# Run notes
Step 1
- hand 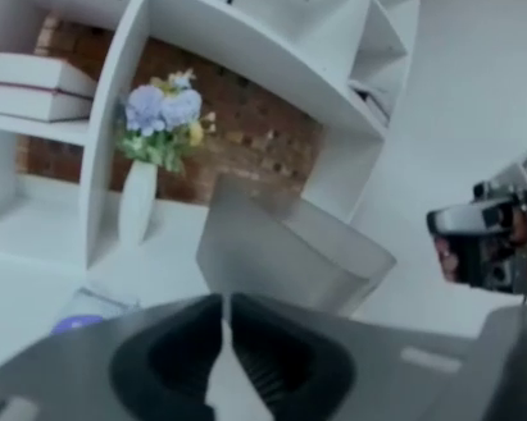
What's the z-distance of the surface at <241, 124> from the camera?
Depth: 23.9 inches.
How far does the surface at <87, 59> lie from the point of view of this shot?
That's 11.2 inches.
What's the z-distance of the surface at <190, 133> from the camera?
That's 14.9 inches.
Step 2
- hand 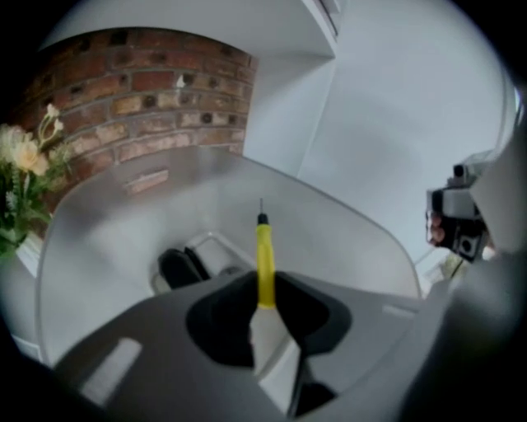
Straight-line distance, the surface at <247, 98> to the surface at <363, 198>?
Somewhere around 20.6 inches.
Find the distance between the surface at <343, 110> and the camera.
Estimated at 8.4 inches.
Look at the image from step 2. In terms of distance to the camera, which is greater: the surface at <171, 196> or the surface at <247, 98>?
The surface at <247, 98>.
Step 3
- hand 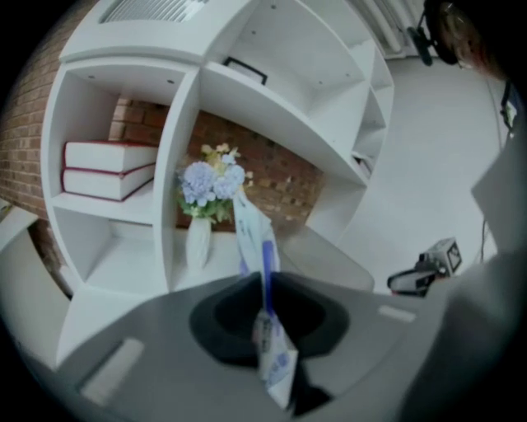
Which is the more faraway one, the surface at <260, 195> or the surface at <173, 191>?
I think the surface at <260, 195>.
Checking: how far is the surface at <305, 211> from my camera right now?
Approximately 31.8 inches.
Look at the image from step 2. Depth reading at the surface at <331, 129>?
Its depth is about 9.9 inches.
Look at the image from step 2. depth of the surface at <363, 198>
About 11.2 inches from the camera.
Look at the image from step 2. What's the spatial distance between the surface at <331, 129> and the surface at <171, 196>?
Straight line: 15.2 inches.
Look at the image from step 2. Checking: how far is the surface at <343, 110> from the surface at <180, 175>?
Looks like 14.8 inches.
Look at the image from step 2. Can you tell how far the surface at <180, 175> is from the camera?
That's 7.8 inches.
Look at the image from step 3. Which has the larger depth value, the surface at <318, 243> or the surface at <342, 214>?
Farther: the surface at <342, 214>
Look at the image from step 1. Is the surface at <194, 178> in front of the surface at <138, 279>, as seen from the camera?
No.
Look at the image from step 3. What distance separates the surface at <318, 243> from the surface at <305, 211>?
My estimate is 15.2 inches.
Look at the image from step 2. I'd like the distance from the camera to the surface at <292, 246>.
That's 8.0 inches.
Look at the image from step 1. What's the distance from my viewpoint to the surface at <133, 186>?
Close to 13.1 inches.
